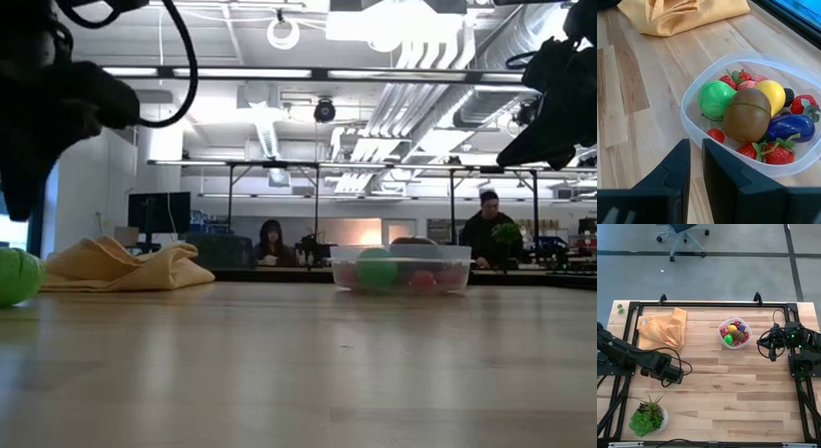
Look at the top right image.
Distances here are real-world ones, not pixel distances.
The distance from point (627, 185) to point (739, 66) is 23 cm.
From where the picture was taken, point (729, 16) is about 48 cm away.
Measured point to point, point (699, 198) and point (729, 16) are 41 cm apart.
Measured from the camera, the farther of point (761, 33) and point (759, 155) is point (761, 33).
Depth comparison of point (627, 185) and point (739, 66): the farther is point (739, 66).
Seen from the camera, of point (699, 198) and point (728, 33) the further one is point (728, 33).
